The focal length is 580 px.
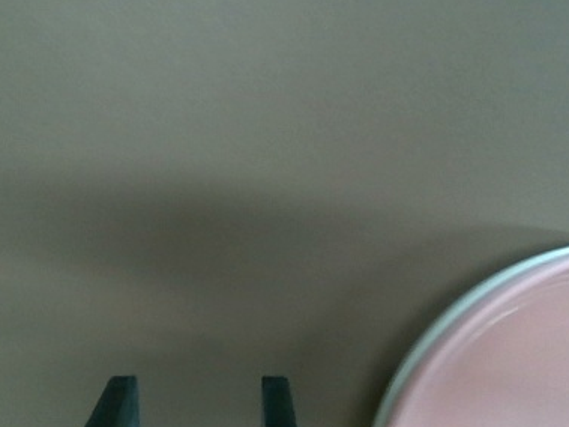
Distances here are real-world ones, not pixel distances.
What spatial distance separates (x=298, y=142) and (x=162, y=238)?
2.63 inches

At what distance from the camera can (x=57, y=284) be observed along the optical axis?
0.228 metres

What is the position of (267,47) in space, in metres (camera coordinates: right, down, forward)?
(-0.007, -0.065, 0.224)

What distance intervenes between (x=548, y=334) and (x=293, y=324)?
0.111 metres

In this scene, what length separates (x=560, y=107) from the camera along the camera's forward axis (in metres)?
0.253

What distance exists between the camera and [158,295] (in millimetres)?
237

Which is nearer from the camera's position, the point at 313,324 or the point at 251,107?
the point at 251,107

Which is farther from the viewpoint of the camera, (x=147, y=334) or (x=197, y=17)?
(x=147, y=334)

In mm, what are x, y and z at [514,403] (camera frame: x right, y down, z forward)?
(100, 83, 268)

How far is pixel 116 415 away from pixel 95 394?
0.112m

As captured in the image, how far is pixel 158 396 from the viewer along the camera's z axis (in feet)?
0.807

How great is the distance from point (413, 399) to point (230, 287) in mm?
88

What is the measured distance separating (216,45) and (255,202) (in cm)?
6.4

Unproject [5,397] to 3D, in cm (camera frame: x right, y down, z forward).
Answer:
(-11.5, 7.6, 23.3)

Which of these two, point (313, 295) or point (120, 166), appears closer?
point (120, 166)

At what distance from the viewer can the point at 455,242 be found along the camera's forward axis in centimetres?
25.7

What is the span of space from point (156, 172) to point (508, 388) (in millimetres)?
178

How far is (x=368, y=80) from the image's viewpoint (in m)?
0.235

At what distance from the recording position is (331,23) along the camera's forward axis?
22.7 centimetres

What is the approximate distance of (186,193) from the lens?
0.755 ft

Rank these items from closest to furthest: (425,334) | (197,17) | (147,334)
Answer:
(197,17) < (147,334) < (425,334)

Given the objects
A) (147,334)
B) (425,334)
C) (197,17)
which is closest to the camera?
(197,17)

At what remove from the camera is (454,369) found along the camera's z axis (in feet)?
0.838
